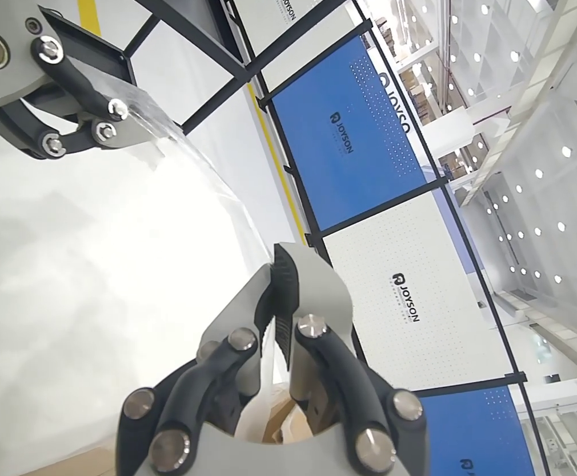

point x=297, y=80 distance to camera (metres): 2.58
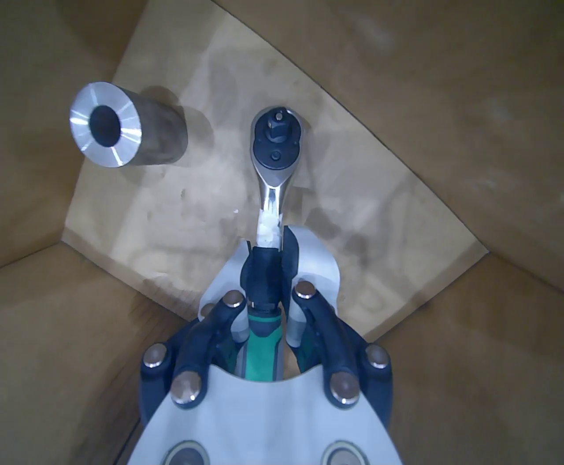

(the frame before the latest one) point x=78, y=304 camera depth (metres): 0.28
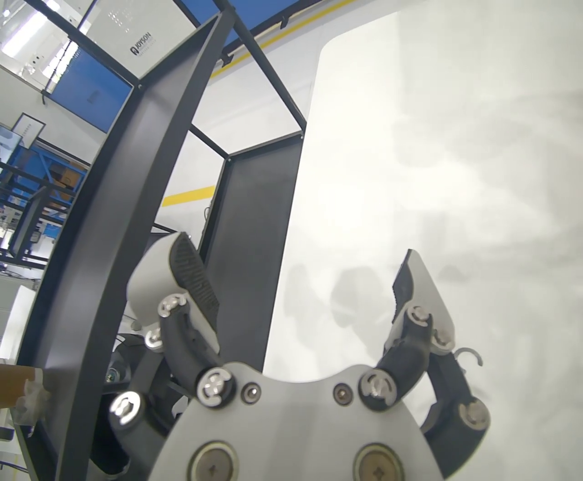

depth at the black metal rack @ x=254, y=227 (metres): 0.67
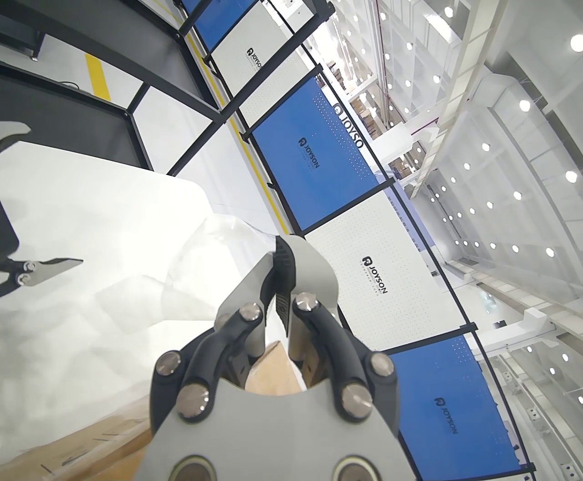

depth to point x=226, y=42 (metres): 2.79
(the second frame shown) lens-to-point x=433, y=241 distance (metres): 0.17
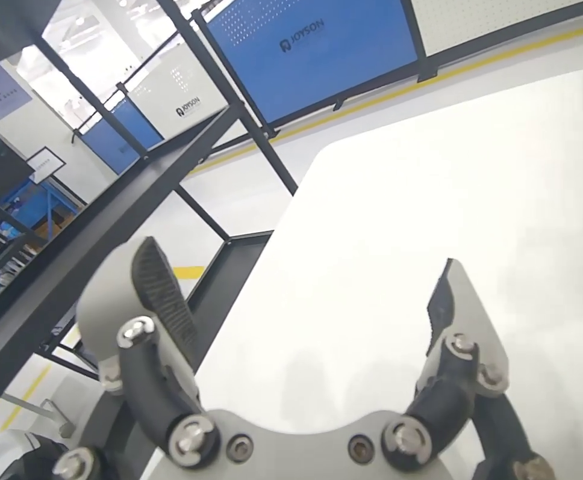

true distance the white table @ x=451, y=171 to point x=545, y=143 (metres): 0.08
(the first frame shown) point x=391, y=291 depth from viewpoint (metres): 2.16
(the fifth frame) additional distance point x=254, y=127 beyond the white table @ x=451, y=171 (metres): 0.32
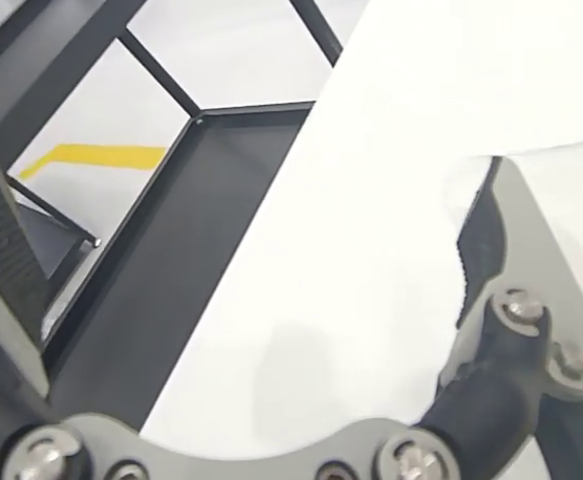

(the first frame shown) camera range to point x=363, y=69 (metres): 2.33
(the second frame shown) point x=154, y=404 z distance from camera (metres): 0.07
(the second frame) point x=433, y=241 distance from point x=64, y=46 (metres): 0.28
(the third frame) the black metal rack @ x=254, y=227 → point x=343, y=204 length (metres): 0.46
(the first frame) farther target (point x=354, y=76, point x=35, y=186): point x=354, y=76
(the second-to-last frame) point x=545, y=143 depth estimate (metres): 0.23
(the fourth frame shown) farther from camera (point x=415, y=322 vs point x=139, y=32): point x=415, y=322
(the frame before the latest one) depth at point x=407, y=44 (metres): 1.83
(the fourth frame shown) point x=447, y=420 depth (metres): 1.81
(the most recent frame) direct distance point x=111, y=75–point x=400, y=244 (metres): 2.28
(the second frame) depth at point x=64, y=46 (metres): 0.11
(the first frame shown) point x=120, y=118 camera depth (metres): 0.15
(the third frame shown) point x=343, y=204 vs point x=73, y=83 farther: point x=73, y=83
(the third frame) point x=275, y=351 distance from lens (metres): 0.22
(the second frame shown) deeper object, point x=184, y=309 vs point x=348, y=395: point x=184, y=309
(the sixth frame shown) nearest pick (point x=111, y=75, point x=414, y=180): point x=414, y=180
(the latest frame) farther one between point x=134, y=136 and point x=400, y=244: point x=134, y=136
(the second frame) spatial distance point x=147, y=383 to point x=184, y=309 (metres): 0.15
